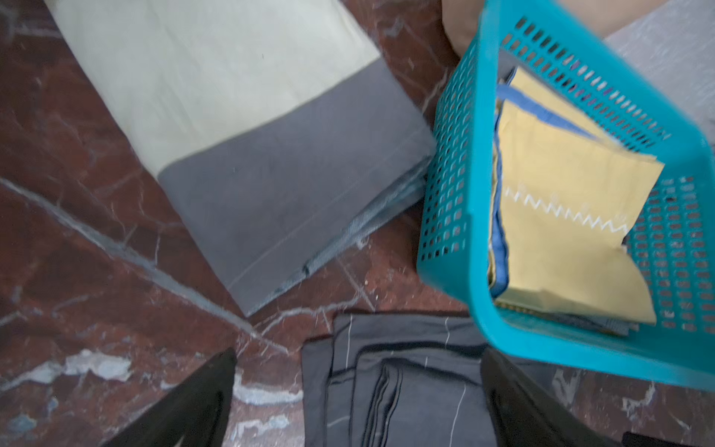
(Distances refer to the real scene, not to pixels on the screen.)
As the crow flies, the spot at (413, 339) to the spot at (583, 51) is 0.288 m.
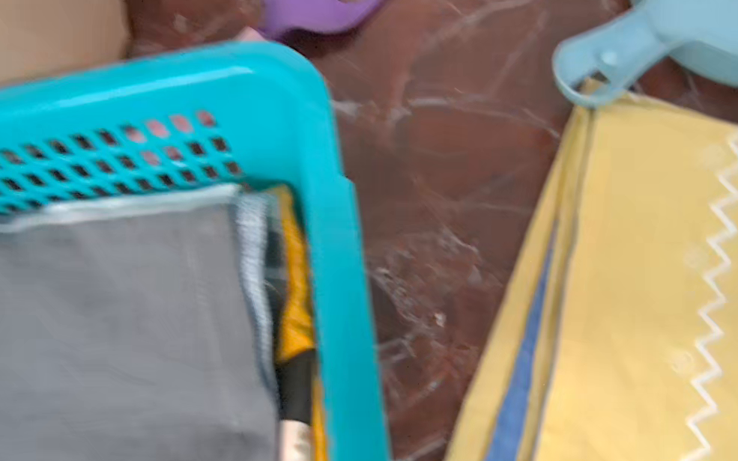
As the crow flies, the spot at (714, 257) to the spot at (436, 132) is 0.164 m.
